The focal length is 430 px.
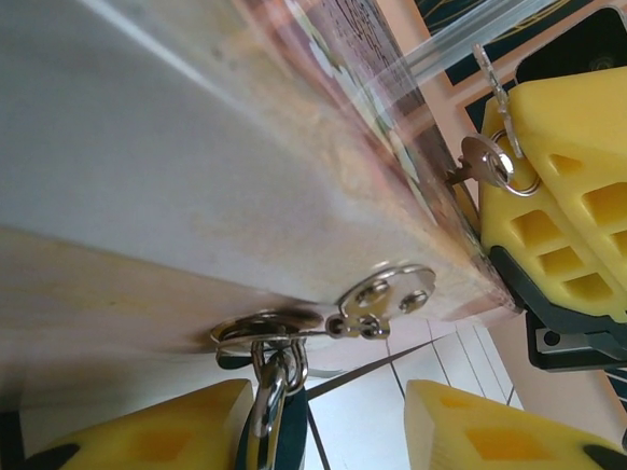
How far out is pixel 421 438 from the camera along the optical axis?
7.8cm

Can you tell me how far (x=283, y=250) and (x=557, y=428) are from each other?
0.178 feet

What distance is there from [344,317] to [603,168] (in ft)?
0.205

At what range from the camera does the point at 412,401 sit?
0.086m

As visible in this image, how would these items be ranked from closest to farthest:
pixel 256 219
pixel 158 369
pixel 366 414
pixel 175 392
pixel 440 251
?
pixel 256 219 < pixel 440 251 < pixel 158 369 < pixel 175 392 < pixel 366 414

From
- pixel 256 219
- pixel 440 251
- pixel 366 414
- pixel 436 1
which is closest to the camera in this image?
pixel 256 219

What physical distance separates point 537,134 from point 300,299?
61mm

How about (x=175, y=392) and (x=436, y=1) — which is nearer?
(x=175, y=392)

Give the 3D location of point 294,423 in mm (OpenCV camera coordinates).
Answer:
(-4, 35, 79)

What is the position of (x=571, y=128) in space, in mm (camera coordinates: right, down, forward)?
(54, -22, 87)

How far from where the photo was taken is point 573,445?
6.2 cm

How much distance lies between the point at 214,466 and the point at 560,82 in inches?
4.09

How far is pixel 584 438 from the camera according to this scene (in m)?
0.064

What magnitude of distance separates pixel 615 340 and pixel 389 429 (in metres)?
0.123

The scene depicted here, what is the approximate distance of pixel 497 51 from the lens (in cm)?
67.6

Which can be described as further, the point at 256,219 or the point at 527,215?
the point at 527,215

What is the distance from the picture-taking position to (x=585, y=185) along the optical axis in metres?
0.089

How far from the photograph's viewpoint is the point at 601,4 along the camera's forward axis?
61.2 centimetres

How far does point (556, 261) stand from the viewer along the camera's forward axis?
0.110 metres

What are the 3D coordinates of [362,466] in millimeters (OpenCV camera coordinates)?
(20, 96, 173)

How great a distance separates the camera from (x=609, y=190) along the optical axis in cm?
9.2

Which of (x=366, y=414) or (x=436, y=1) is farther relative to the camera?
(x=436, y=1)
